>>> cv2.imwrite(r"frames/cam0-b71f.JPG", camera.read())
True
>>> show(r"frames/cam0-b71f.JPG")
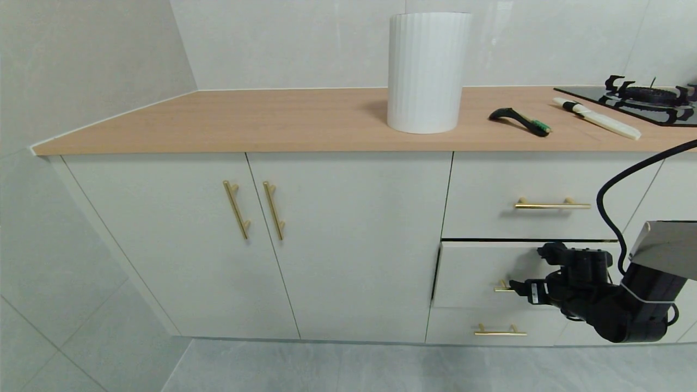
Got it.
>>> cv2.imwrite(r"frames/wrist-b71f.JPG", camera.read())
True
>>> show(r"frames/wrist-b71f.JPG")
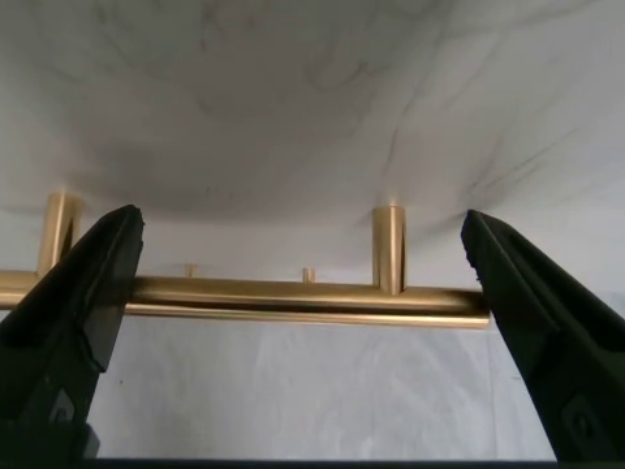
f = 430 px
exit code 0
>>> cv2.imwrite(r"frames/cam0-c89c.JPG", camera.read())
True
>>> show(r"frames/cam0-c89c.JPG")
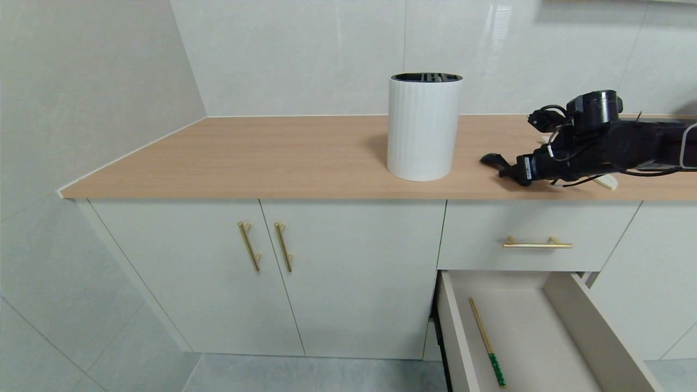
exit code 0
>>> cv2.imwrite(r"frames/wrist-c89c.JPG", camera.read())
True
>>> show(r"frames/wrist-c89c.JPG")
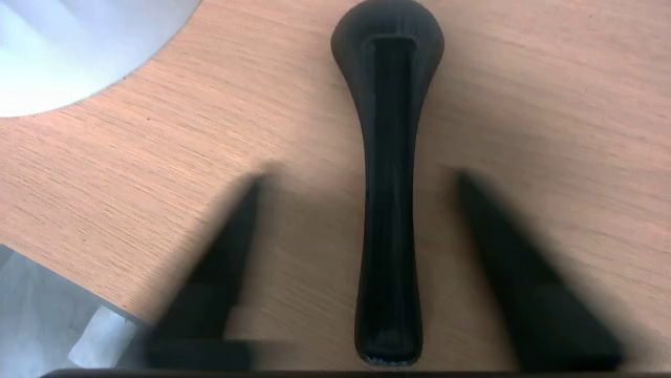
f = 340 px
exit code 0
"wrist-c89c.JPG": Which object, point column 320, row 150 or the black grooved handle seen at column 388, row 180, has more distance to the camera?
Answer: Point column 320, row 150.
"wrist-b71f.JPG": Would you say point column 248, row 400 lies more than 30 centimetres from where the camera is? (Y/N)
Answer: Y.
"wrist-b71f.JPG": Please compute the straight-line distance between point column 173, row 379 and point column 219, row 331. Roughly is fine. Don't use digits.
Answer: Eight centimetres.
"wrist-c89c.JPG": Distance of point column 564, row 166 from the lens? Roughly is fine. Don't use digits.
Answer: Fourteen centimetres.
